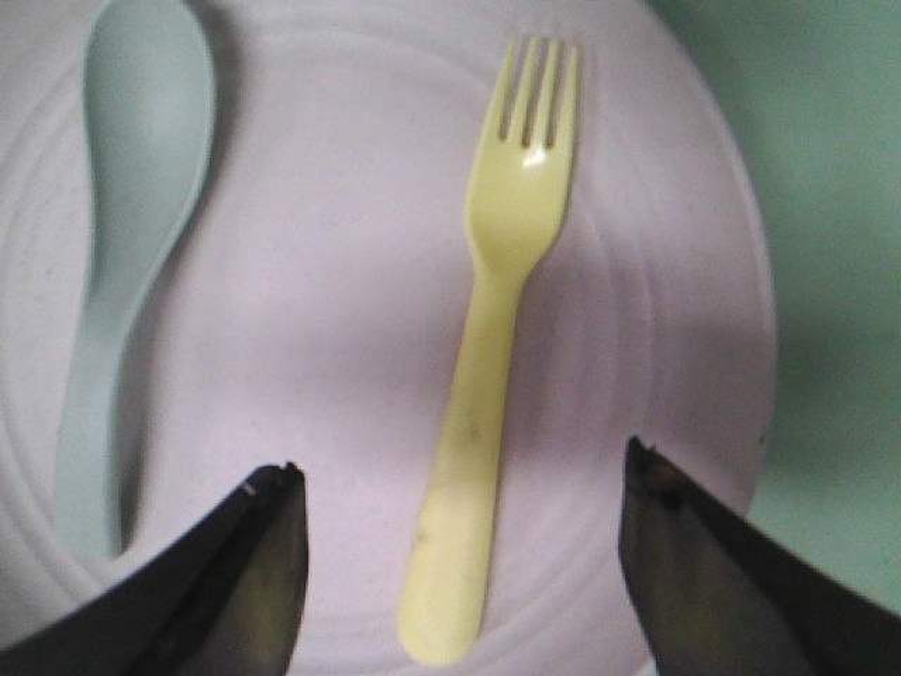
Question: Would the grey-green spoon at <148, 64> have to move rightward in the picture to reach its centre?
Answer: yes

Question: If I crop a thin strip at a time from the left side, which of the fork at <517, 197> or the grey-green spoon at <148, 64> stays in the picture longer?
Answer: the fork

